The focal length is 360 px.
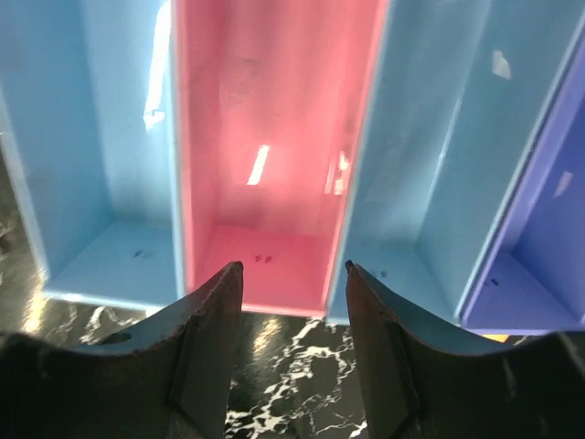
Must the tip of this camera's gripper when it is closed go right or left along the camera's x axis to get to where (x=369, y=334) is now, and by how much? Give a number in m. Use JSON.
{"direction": "right", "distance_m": 0.023}

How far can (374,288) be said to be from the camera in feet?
0.362

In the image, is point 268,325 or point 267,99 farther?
point 268,325

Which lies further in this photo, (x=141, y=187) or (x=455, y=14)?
(x=141, y=187)

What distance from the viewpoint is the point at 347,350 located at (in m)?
0.317

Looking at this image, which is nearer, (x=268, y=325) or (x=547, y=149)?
(x=547, y=149)

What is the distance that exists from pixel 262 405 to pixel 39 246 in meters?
0.265

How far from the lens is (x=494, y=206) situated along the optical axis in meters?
0.172

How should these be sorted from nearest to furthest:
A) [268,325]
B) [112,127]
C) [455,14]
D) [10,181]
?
[455,14] → [112,127] → [10,181] → [268,325]

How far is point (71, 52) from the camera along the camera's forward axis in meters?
0.178

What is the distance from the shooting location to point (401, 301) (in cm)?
9.9

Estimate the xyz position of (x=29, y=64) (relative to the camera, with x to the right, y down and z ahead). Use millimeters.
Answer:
(-115, -69, 153)

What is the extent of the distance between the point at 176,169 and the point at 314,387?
0.882 ft

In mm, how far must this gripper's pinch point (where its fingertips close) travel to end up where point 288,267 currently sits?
67

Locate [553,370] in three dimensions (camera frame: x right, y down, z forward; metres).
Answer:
(0.025, 0.014, 0.034)

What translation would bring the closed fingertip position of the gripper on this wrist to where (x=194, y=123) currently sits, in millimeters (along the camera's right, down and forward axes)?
(-43, -63, 8)

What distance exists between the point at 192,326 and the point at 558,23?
7.03 inches

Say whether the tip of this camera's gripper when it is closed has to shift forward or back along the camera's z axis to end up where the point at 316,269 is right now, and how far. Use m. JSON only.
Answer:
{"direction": "forward", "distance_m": 0.067}

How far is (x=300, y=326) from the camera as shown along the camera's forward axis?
30.1cm

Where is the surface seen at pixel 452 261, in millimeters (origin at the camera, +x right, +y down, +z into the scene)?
(91, 22, 206)

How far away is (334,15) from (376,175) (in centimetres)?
9.7

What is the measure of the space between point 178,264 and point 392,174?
14.4 centimetres

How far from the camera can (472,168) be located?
19.6 centimetres

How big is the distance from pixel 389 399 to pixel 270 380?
0.923 ft

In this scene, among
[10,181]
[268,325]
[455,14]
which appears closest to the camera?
[455,14]

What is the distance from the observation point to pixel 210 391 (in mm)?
96

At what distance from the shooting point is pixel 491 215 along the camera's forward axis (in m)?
0.175
